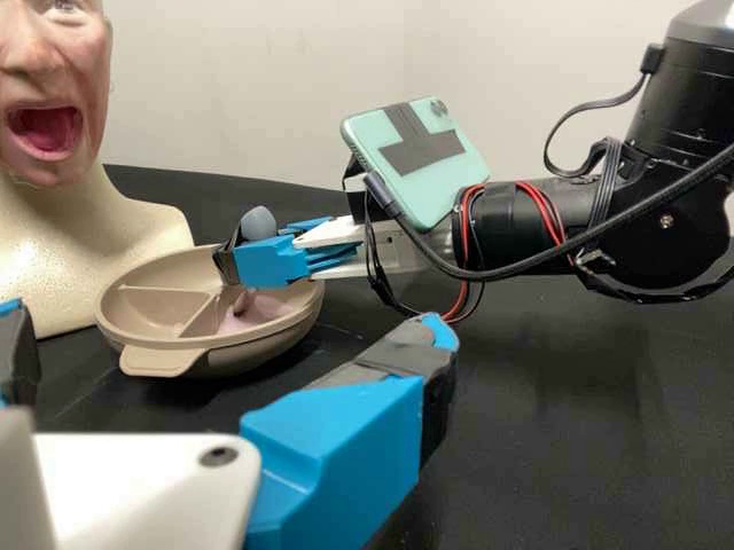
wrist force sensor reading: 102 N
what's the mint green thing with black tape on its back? a smartphone
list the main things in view mannequin head, divided bowl, spoon-like utensil, phone, robot arm, cables, blue and white grippers, black tablecloth
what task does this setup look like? Looks like a robot-assisted feeding test.
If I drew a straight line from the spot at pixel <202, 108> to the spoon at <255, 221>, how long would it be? 54.9 cm
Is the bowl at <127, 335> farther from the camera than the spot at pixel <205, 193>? No
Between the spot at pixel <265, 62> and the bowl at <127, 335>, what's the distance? 54.4 cm
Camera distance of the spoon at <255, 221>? 36.6 cm
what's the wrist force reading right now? 102 N
